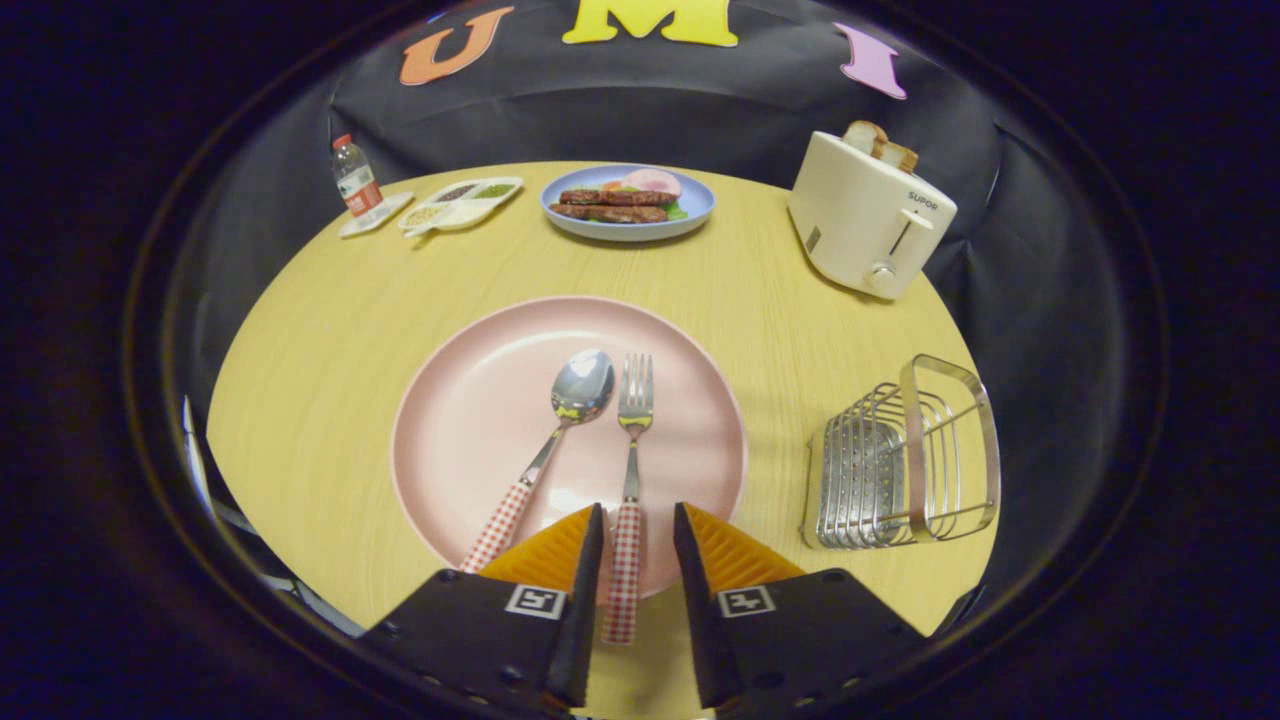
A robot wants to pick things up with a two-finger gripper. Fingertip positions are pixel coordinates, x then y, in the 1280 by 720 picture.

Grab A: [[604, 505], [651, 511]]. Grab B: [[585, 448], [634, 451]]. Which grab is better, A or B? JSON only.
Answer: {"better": "A", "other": "slips"}

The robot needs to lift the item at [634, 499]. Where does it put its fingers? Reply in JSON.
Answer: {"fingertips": [[603, 504], [654, 508]]}

